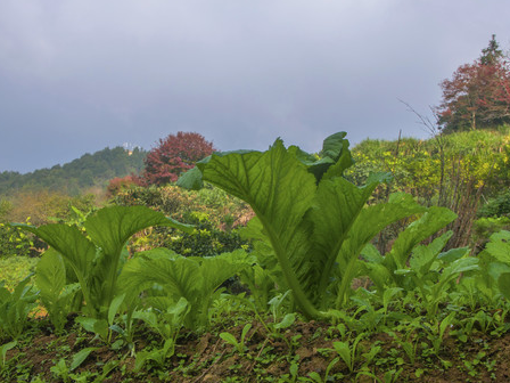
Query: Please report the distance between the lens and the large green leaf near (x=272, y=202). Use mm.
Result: 1123
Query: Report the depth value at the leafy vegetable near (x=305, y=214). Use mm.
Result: 1157
